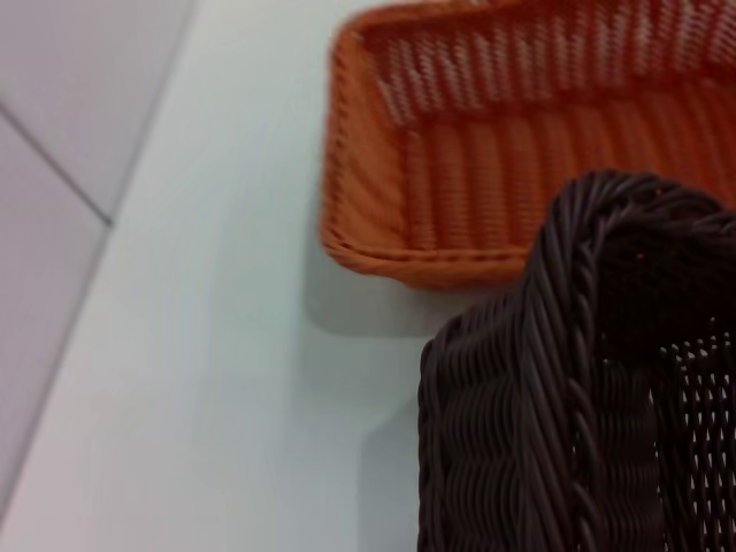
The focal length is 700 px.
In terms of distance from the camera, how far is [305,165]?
574 millimetres

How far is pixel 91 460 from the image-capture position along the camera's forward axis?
1.551 ft

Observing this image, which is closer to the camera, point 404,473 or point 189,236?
point 404,473

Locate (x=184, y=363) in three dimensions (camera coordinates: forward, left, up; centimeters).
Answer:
(49.2, 12.3, -6.0)

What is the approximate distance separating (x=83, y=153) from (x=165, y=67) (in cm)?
15.0

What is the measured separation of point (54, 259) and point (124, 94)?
16.4cm

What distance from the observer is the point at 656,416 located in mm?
382

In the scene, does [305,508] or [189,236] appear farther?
[189,236]

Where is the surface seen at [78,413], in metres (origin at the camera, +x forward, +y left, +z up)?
(0.494, 0.197, -0.094)

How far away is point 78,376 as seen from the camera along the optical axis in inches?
20.06

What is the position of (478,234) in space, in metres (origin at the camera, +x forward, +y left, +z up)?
(0.506, -0.086, 0.033)

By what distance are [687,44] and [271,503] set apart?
43.6cm

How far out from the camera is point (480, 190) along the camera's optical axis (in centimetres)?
52.4

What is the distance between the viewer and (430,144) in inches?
21.91

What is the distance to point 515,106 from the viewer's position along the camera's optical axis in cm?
55.2

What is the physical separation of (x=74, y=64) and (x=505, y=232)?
34.9 centimetres

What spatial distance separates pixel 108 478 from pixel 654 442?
33.6cm

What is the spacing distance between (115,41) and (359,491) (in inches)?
16.41

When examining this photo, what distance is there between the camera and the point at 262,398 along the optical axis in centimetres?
46.8

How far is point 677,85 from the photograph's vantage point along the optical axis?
0.538 metres

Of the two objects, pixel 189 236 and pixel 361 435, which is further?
pixel 189 236
